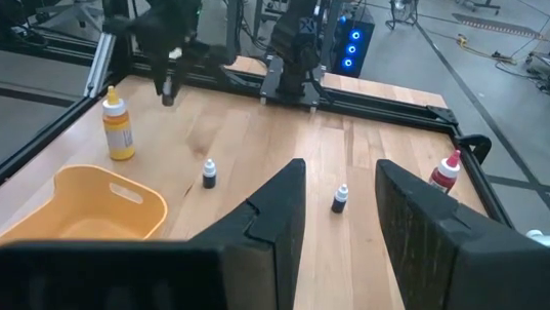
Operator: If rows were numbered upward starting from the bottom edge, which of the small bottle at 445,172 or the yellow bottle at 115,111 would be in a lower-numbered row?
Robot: the small bottle
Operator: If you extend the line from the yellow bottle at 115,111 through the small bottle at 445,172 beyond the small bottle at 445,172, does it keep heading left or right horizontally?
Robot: right
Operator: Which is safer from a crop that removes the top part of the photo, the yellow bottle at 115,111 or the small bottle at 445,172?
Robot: the small bottle
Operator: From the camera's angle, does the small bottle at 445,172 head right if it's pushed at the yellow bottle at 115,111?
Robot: no
